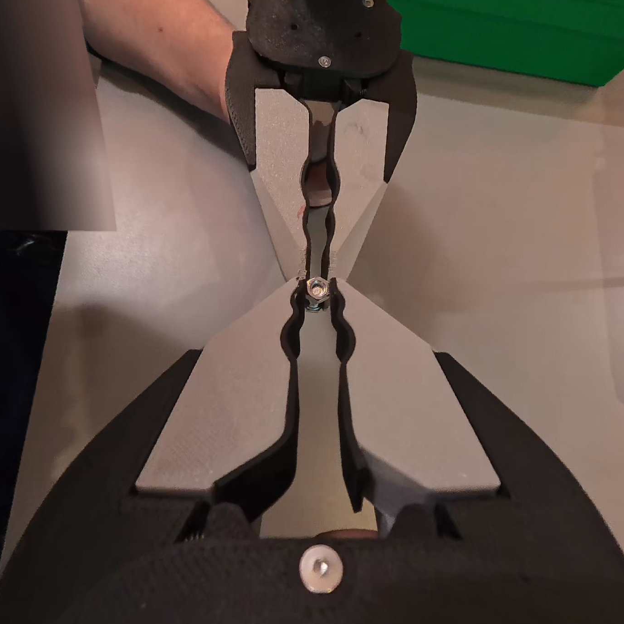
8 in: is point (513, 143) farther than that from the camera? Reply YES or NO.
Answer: YES
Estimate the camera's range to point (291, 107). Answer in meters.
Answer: About 0.171 m.
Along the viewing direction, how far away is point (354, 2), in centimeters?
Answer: Looks like 18.1 cm.
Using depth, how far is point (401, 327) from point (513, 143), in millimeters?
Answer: The distance is about 338 mm.
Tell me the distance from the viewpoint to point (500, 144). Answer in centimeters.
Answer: I'd say 34.7 cm.
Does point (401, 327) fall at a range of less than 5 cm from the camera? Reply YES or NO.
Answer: NO
